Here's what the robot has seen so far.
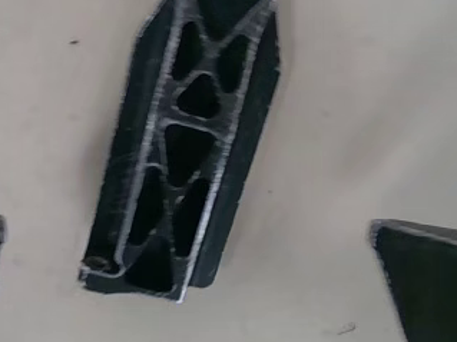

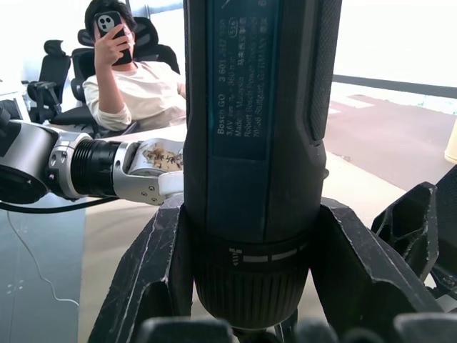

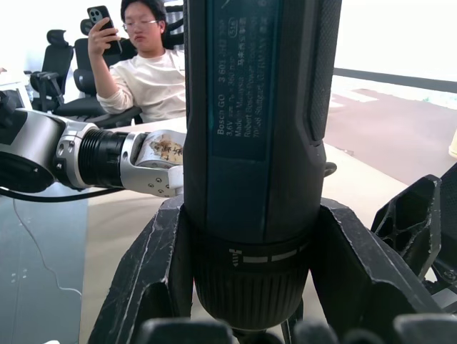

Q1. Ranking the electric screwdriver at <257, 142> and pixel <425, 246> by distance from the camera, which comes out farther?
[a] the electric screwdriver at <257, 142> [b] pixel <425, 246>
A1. [b]

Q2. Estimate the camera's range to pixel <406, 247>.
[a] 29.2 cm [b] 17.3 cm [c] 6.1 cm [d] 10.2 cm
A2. [d]

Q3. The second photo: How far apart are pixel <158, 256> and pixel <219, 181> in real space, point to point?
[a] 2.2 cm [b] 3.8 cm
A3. [a]

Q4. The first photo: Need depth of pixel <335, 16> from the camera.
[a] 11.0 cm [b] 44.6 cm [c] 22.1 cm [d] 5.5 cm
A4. [a]

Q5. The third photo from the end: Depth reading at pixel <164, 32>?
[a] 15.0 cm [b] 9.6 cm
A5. [b]

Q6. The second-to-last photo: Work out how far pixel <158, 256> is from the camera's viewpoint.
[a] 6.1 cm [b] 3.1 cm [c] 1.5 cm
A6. [a]

